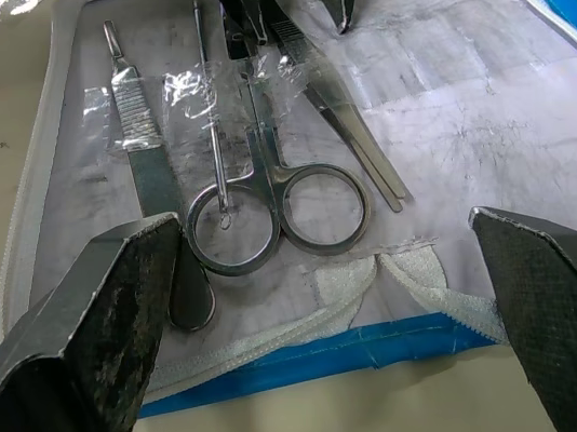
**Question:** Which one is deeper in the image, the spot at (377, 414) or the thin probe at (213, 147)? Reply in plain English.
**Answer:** From the camera's viewpoint, the farther of the thin probe at (213, 147) and the spot at (377, 414) is the thin probe at (213, 147).

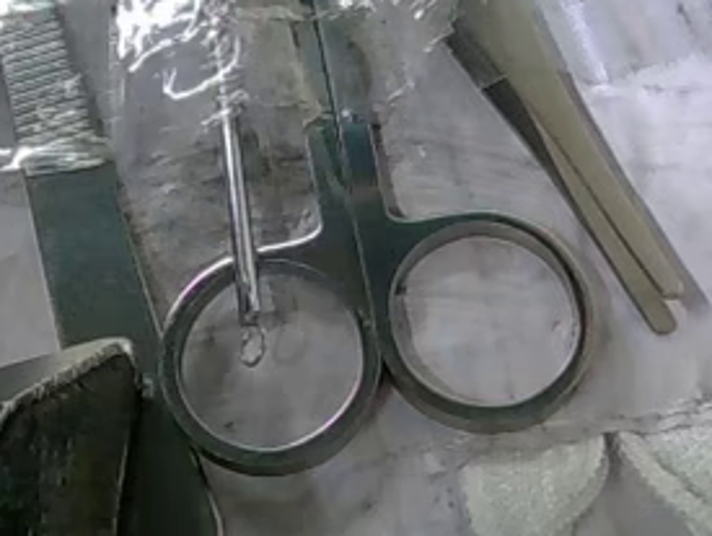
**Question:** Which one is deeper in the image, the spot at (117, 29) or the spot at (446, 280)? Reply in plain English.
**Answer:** From the camera's viewpoint, the farther of the spot at (446, 280) and the spot at (117, 29) is the spot at (117, 29).

